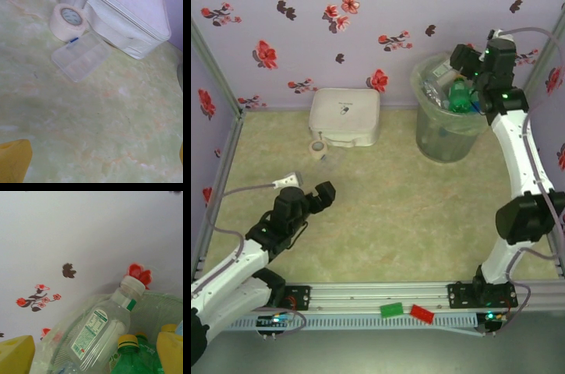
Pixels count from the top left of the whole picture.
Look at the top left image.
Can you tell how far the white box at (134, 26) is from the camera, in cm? 30.5 centimeters.
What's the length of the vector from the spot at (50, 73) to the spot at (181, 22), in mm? 517 millimeters.
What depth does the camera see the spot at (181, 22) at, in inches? 20.1 inches.
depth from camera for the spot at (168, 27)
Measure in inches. 13.8 inches.
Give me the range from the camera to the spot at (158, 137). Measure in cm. 31.3 centimeters.
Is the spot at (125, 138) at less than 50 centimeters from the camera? Yes.
